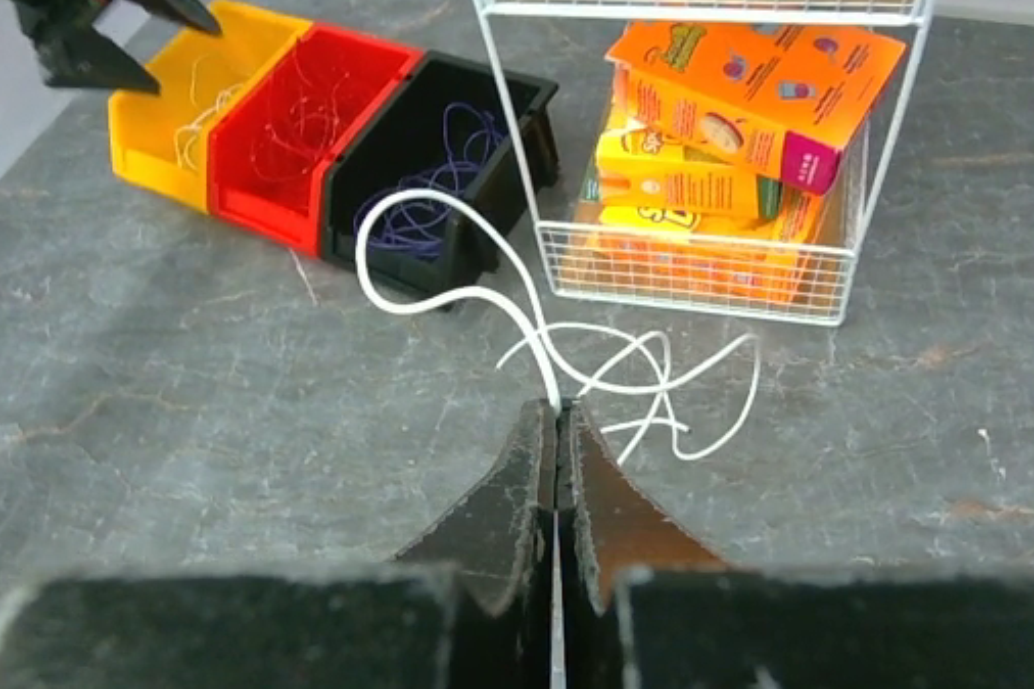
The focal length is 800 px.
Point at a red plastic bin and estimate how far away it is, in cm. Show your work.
Pixel: (276, 142)
Endpoints: (246, 227), (348, 31)
Apparent span = √((348 − 246)² + (227 − 31)²) = 221 px
True span ≈ 18.0 cm
Depth = focal length × true span / apparent span = 800 × 18.0 / 221 = 65.2 cm
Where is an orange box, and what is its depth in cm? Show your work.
Pixel: (771, 101)
Endpoints: (630, 25), (863, 121)
Apparent span = √((863 − 630)² + (121 − 25)²) = 252 px
True span ≈ 15.2 cm
Depth = focal length × true span / apparent span = 800 × 15.2 / 252 = 48.3 cm
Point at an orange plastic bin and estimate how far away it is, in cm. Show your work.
Pixel: (205, 70)
Endpoints: (141, 184), (243, 4)
Apparent span = √((243 − 141)² + (184 − 4)²) = 207 px
True span ≈ 18.0 cm
Depth = focal length × true span / apparent span = 800 × 18.0 / 207 = 69.6 cm
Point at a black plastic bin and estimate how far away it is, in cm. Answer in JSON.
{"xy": [399, 146], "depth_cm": 61.7}
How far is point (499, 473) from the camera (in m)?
0.108
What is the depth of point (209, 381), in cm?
58.5
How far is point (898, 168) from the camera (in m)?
0.586
